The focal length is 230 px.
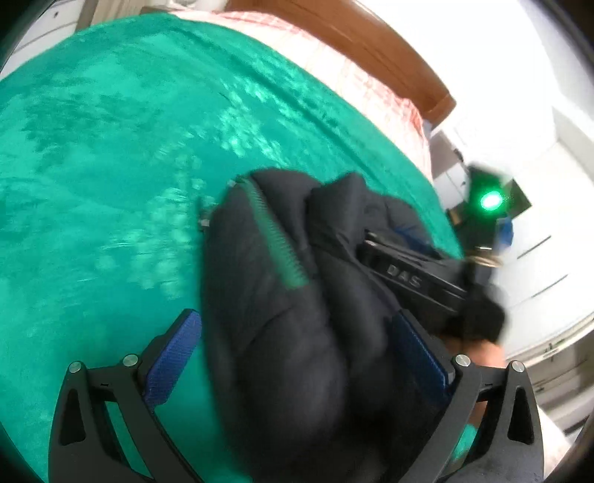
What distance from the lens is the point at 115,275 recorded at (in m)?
0.118

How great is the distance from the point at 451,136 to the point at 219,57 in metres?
2.178

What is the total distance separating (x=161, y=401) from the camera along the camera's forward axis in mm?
57

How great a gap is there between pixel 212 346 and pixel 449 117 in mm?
2298

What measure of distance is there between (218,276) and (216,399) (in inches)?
3.33

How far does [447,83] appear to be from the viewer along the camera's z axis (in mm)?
1221

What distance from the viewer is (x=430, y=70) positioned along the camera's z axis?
3.757 feet

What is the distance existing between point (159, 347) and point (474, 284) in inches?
6.86

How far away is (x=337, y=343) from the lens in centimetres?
10.8

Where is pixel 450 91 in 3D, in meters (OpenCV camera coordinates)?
(1.287, -1.281, 1.272)

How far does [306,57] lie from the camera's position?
2.839 feet

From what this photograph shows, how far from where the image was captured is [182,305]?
0.463ft

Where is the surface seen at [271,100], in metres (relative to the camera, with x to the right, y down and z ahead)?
(-0.046, -0.268, 0.368)

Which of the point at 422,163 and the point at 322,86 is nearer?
the point at 322,86

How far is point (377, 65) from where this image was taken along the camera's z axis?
119.7cm

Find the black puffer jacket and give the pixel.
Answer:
[297, 316]

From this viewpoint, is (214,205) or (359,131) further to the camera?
(359,131)

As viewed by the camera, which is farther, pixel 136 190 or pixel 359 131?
pixel 359 131
